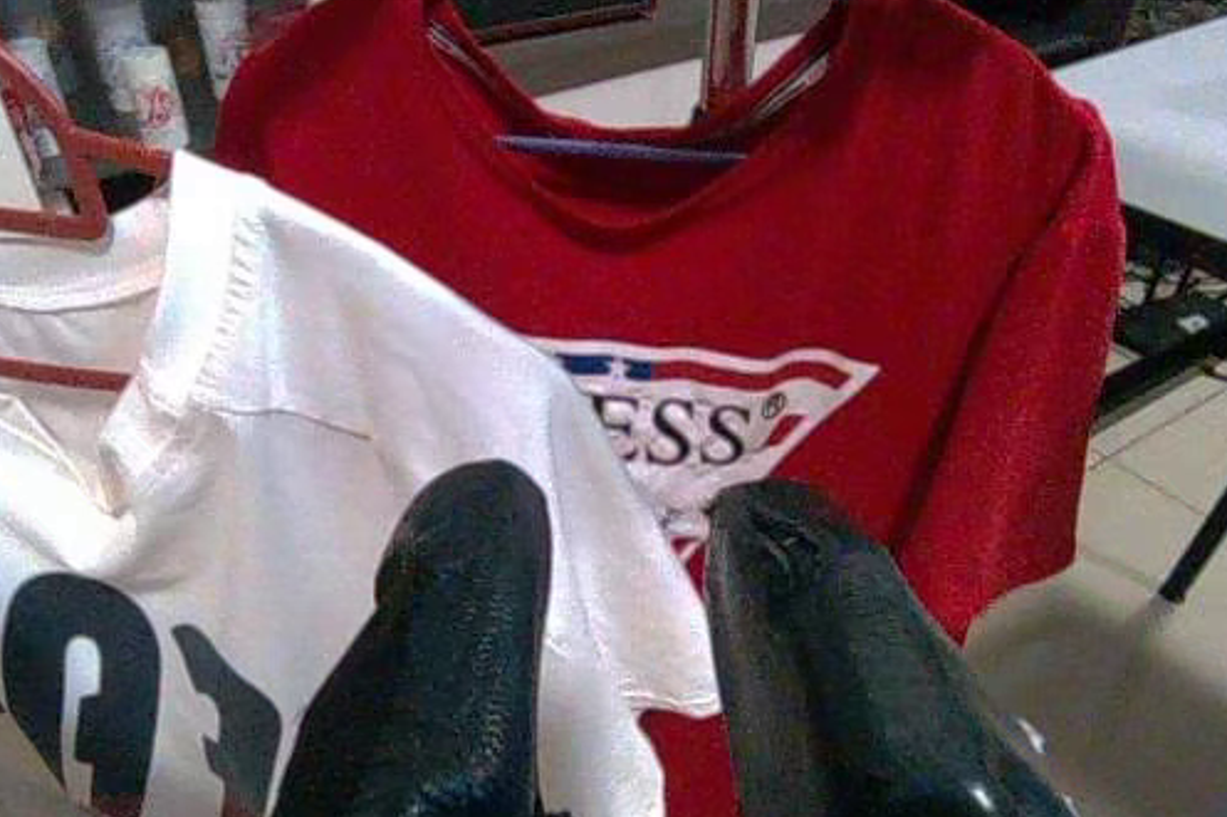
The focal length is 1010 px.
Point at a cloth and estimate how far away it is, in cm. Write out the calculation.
Pixel: (864, 310)
Opposite edges: (223, 107), (1102, 362)
Size in the image = sqrt((1102 - 223)**2 + (362 - 107)**2) = 915 px
True size ~ 37.8 cm
Depth = focal length * true size / size in the image = 1010 * 37.8 / 915 = 41.7 cm
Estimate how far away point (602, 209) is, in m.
0.417
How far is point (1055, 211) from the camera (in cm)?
37.7
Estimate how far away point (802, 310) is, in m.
0.424
